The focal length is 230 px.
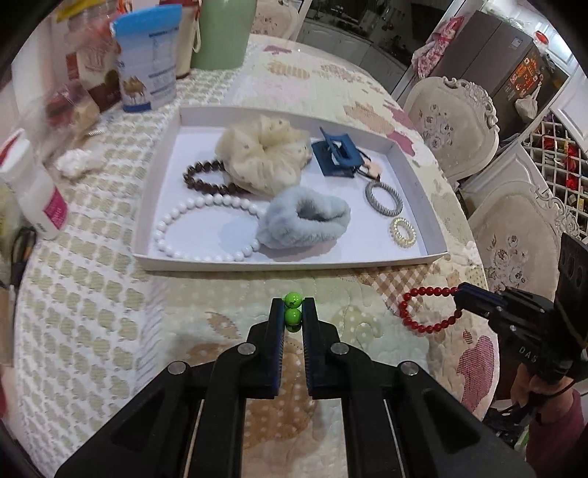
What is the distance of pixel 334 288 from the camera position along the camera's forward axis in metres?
0.21

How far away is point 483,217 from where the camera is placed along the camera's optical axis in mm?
558

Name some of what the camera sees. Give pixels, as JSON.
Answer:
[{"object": "green bead bracelet", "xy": [293, 316]}, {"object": "white tray", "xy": [294, 262]}, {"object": "blue-lidded tin", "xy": [145, 63]}, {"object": "red bracelet", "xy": [423, 309]}, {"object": "white pearl necklace", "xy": [191, 228]}]

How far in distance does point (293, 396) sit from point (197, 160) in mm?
258

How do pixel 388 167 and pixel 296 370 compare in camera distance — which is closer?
pixel 296 370

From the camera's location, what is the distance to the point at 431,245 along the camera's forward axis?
0.27m

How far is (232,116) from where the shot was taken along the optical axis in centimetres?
25.5

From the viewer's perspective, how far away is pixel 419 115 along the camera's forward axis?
0.73 m

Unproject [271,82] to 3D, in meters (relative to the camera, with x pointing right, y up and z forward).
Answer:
(-0.046, 0.334, 0.369)

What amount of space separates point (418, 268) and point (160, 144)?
0.33 meters

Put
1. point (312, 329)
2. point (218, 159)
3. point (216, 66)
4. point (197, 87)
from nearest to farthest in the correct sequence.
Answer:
point (312, 329) < point (218, 159) < point (197, 87) < point (216, 66)

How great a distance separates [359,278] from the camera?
225 mm

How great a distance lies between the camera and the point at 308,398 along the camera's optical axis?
159 millimetres

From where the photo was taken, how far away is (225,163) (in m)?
0.21

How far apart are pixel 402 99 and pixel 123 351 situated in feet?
7.99

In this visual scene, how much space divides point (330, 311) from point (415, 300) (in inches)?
4.54

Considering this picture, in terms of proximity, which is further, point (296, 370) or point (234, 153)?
point (234, 153)

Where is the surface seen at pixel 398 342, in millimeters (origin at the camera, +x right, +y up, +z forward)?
(109, -101, 205)
